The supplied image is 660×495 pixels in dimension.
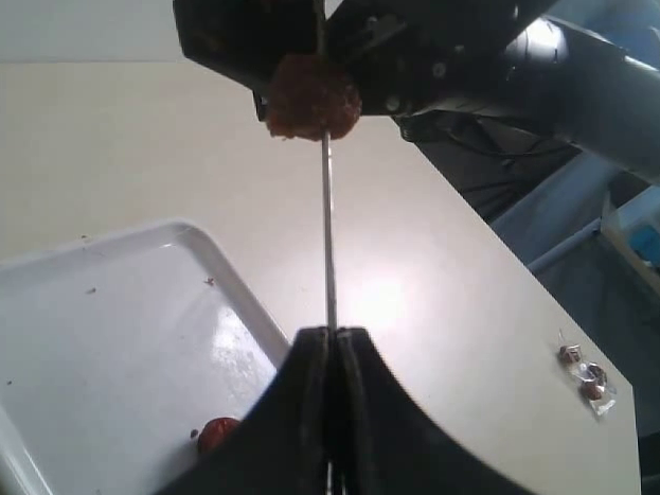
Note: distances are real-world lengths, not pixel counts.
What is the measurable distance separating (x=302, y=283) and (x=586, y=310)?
1.68m

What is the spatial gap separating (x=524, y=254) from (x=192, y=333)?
6.200ft

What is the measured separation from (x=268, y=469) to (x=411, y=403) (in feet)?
0.09

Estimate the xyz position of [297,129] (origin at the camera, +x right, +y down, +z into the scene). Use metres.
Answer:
(-0.008, -0.030, 0.130)

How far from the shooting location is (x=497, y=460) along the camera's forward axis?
18.85 inches

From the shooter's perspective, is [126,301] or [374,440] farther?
[126,301]

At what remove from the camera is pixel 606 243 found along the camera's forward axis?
5.652ft

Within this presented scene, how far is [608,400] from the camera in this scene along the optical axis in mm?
705

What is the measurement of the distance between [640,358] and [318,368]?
6.584ft

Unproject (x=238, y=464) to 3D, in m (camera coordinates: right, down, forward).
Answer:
(-0.012, 0.027, 0.068)

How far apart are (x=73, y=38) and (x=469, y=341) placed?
0.47m

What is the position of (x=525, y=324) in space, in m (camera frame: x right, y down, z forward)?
(0.259, 0.102, 0.701)

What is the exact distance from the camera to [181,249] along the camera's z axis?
377mm

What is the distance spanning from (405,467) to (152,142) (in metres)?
0.41

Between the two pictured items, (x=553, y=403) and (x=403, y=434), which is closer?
(x=403, y=434)

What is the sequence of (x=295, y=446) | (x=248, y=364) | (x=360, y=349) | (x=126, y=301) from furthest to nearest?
(x=248, y=364) → (x=126, y=301) → (x=360, y=349) → (x=295, y=446)

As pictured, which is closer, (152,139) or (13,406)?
(13,406)

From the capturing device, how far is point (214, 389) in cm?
32.6

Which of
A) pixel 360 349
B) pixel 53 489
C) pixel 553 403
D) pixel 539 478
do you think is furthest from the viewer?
pixel 553 403

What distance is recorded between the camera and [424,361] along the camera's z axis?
496 millimetres

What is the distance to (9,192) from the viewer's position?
31.6 centimetres

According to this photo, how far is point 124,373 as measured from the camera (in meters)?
0.29

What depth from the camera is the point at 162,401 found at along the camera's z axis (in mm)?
300
